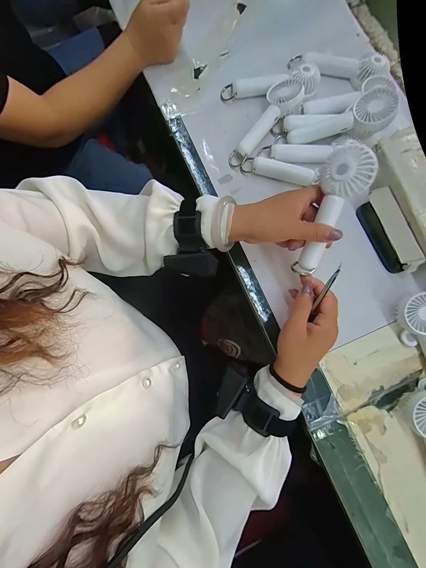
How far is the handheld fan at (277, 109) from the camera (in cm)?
38.0
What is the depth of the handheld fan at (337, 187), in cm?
28.6
